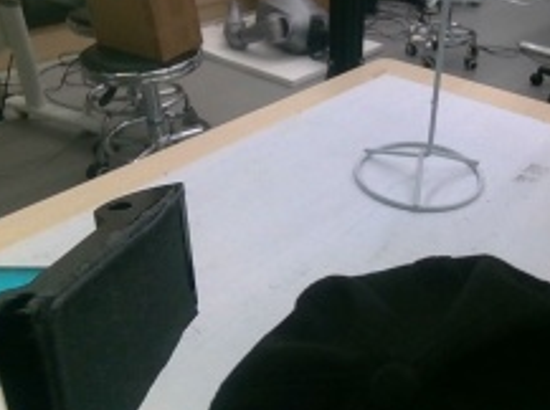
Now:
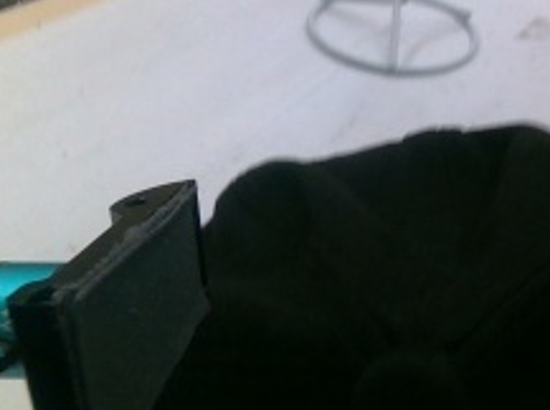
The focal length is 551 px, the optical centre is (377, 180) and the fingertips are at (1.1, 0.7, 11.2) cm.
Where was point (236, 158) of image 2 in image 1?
[304, 273]
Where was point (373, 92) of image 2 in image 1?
[401, 224]
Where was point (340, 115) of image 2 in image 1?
[377, 241]
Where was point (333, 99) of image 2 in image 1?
[371, 230]
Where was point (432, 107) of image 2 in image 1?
[444, 236]
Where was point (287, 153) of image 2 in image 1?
[339, 271]
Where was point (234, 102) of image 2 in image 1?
[301, 232]
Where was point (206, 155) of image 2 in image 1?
[283, 270]
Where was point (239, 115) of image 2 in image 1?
[305, 241]
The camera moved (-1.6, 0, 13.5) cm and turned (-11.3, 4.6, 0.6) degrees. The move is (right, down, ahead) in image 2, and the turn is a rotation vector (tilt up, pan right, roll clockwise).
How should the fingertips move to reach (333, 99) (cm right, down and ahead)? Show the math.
Match in image 1: (371, 230)
Lens distortion: small
Corrected for the turn = (371, 230) rotated by (11.3, -4.6, -0.6) degrees = (326, 121)
Parallax in y = 121 - 99 = 22 px
Pixels from centre = 121 - 180 = -59 px
Depth = (focal length * move down - pixels from centre * move ahead) / parallax = (551 * 0 - (-59) * 13.5) / 22 = (0 - (-796.5)) / 22 = 796.5 / 22 = 36.2 cm
Right of the camera = (x - centre x) * depth / focal length = (333 - 377) * 36.2 / 551 = -2.9 cm
Down from the camera = (y - centre y) * depth / focal length = (99 - 180) * 36.2 / 551 = -5.3 cm
Offset = (right, down, depth) - fingertips = (-2.9, -5.3, 36.2) - (1.1, 0.7, 11.2) = (-4.0, -6.0, 25.0) cm
Would the fingertips close on that exact spot? no
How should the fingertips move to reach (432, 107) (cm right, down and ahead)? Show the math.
Match in image 1: (444, 236)
Lens distortion: small
Corrected for the turn = (444, 236) rotated by (11.3, -4.6, -0.6) degrees = (399, 126)
Parallax in x = 399 - 432 = -33 px
Pixels from centre = 399 - 377 = 22 px
Depth = (focal length * move right - pixels from centre * move ahead) / parallax = (551 * (-1.6) - 22 * 13.5) / (-33) = (-881.6 - 297) / (-33) = -1178.6 / (-33) = 35.7 cm
Right of the camera = (x - centre x) * depth / focal length = (432 - 377) * 35.7 / 551 = 3.6 cm
Down from the camera = (y - centre y) * depth / focal length = (107 - 180) * 35.7 / 551 = -4.7 cm
Offset = (right, down, depth) - fingertips = (3.6, -4.7, 35.7) - (1.1, 0.7, 11.2) = (2.5, -5.4, 24.5) cm
Would the fingertips close on that exact spot? no
